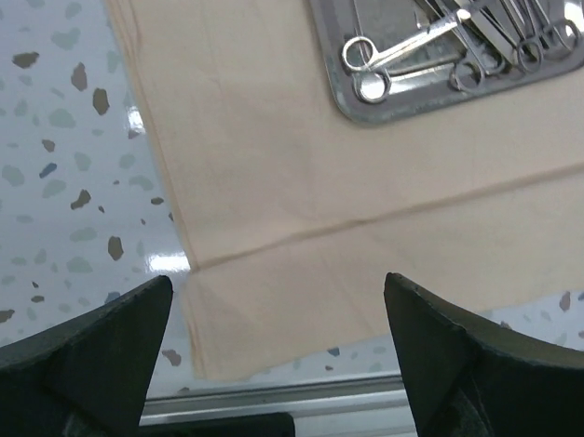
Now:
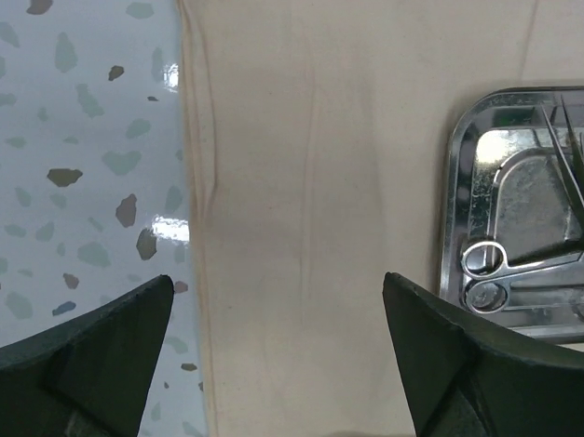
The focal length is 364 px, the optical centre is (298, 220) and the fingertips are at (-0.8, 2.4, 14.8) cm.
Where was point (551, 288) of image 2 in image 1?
[424, 69]
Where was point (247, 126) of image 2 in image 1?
out of view
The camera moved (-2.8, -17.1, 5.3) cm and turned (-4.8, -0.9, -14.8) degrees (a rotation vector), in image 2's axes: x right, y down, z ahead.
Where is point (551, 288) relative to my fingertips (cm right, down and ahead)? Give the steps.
In image 1: (424, 69)
Lens distortion: small
Without the rotation = (424, 69) rotated by (4.8, 0.9, 14.8) degrees = (475, 71)
Disparity in y = 71 − 288 = -217 px
Pixels from centre = 71 − 220 = -149 px
Depth = (focal length × move down − pixels from centre × move ahead) / disparity = (364 × (-17.1) − (-149) × 5.3) / (-217) = (-6224.4 − (-789.7)) / (-217) = -5434.7 / (-217) = 25.0 cm
Right of the camera ≈ 17.6 cm
Down from the camera ≈ 4.8 cm
From the fingertips = (right, down, depth) − fingertips = (17.6, 4.8, 25.0) − (-0.8, 2.4, 14.8) = (18.4, 2.4, 10.2) cm
Between the fingers? no
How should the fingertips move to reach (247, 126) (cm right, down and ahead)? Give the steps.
In image 1: out of view, so can't triangulate
Estimated depth ≈ 21.0 cm
Right of the camera = (x − centre x) × depth / focal length = (247 − 298) × 21.0 / 364 = -2.9 cm
Down from the camera = (y − centre y) × depth / focal length = (126 − 220) × 21.0 / 364 = -5.4 cm
From the fingertips = (right, down, depth) − fingertips = (-2.9, -5.4, 21.0) − (-0.8, 2.4, 14.8) = (-2.1, -7.8, 6.2) cm
Between the fingers? no
